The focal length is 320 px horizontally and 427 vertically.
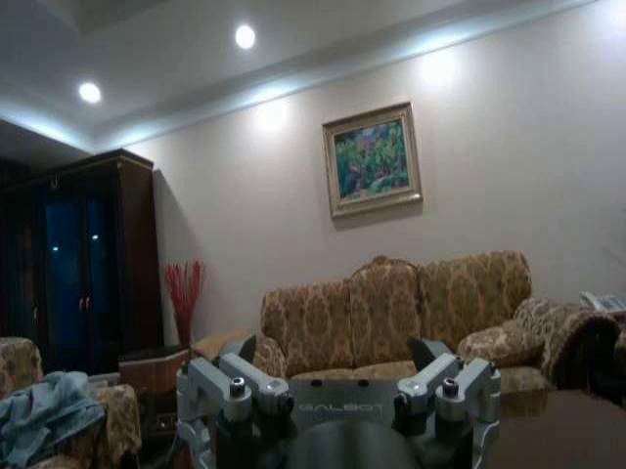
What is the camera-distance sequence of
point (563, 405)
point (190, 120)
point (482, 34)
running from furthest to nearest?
point (190, 120), point (482, 34), point (563, 405)

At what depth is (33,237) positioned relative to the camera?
3076 mm

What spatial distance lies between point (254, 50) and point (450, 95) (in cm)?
172.5

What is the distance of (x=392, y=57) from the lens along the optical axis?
9.310 ft

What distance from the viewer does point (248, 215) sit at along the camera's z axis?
3.058 metres

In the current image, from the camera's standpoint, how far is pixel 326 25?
104.59 inches

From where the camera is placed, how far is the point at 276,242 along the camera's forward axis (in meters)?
2.976

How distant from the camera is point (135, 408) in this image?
1629mm

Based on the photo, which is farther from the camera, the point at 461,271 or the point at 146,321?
the point at 146,321

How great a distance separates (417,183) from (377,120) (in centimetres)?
54.5

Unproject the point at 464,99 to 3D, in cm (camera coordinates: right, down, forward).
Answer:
(126.3, -89.8, 268.7)

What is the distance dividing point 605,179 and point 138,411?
3.406 m

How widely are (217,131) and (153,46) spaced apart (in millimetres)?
800

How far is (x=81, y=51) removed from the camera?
246.7 centimetres

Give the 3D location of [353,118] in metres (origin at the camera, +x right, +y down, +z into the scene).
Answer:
(0.339, -0.815, 2.847)

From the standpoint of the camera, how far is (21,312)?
3060mm

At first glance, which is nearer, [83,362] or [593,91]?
[593,91]
